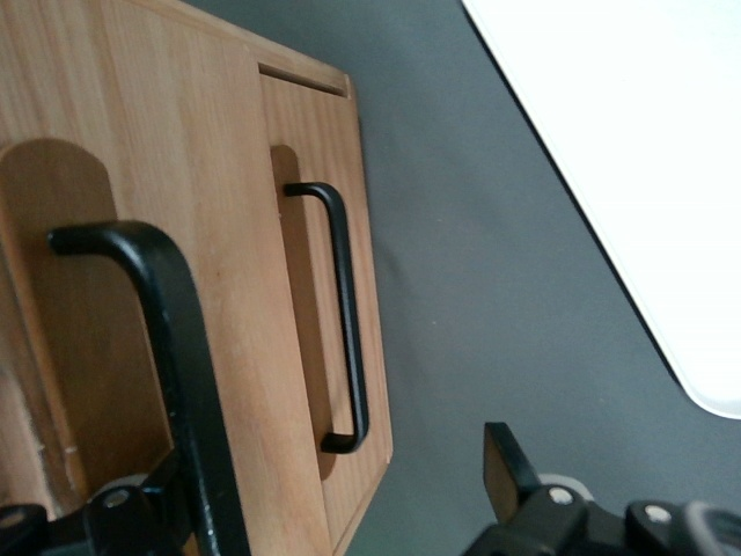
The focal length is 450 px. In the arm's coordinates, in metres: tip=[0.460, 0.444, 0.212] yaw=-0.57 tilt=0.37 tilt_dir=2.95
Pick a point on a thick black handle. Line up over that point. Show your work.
Thick black handle: at (153, 261)
Going straight down, the gripper lands at: (460, 273)
Offset right in the picture: about -0.030 m
Offset up in the picture: about 0.069 m
Picture right, in the arm's axes = (cos(yaw), sin(yaw)) = (cos(-0.57), sin(-0.57)) = (0.842, -0.540)
Picture up, in the arm's axes = (-sin(yaw), cos(yaw)) = (0.540, 0.842)
Move = offset right * picture right + offset up * picture up = -0.030 * (0.842, -0.540) + 0.069 * (0.540, 0.842) = (0.012, 0.074) m
Goal = tip + move = (0.460, 0.444) + (0.012, 0.074) = (0.472, 0.518) m
Length of the move = sqrt(0.012^2 + 0.074^2) = 0.075 m
Lined up to begin with (within 0.02 m)? 0.075 >= 0.02, so no
